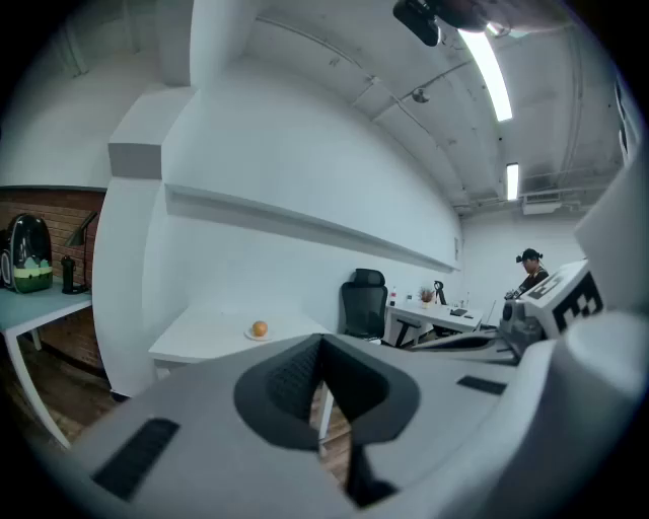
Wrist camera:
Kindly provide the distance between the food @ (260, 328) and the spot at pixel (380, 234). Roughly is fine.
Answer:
134 cm
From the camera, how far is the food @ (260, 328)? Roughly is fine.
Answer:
61 cm
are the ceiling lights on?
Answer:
Yes, they're lit.
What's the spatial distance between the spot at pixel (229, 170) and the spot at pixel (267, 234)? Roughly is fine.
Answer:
49 cm
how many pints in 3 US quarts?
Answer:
6 pints
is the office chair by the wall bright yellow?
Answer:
No, it's black.
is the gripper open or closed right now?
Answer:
I can't tell for sure, since the fingertips aren't clearly visible in this view.
